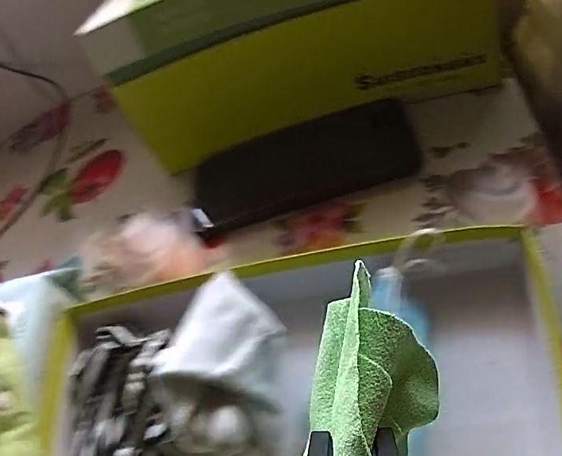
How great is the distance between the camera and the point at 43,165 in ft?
1.698

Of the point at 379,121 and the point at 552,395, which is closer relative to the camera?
the point at 552,395

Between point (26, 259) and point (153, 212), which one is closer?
point (153, 212)

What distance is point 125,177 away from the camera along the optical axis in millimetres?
429

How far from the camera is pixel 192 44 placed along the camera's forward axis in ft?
1.012

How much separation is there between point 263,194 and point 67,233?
200 millimetres

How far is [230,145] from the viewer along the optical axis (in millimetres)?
379

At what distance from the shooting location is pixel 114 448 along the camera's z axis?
0.227 m

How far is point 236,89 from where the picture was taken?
33.9 cm

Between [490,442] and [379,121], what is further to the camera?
[379,121]

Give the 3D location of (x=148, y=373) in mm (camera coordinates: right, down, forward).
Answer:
(-67, 70, 230)

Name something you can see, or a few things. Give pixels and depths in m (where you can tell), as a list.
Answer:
- bright green cloth (367,367)
- striped black-and-white sock (117,415): 0.237 m

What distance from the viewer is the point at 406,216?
289mm

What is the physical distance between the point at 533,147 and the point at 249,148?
202 mm

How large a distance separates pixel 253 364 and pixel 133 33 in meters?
0.229

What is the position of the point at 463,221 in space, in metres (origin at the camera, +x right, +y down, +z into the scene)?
(0.106, -0.006, 0.272)

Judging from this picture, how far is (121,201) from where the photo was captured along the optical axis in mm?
407

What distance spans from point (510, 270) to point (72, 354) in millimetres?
270
